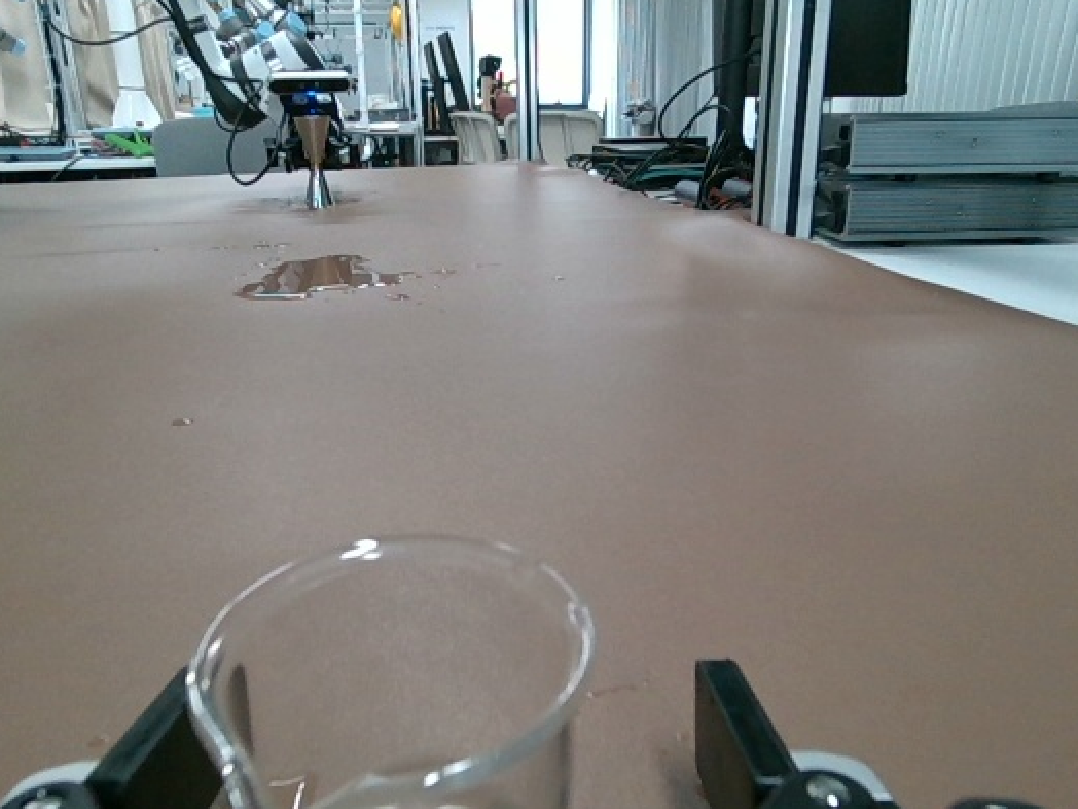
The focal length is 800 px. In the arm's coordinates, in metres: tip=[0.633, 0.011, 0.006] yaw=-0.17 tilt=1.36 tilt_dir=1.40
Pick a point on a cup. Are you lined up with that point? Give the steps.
Cup: pixel (393, 696)
Where the gripper would land if lowered straight down: (466, 716)
Offset right in the image ≈ -0.016 m
Offset up in the image ≈ 0.005 m
Image right, in the arm's axes = (cos(yaw), sin(yaw)) = (cos(-0.17), sin(-0.17)) = (0.986, -0.169)
Image up, in the arm's axes = (-sin(yaw), cos(yaw)) = (0.169, 0.986)
Move = offset right × image right + offset up × image up = -0.016 × (0.986, -0.169) + 0.005 × (0.169, 0.986) = (-0.015, 0.008) m
New position = tip + move = (0.633, 0.011) + (-0.015, 0.008) = (0.618, 0.019) m
Distance to move = √((-0.015)² + 0.008²) = 0.017 m
Lined up (within 0.02 m)? 0.017 < 0.02, so yes
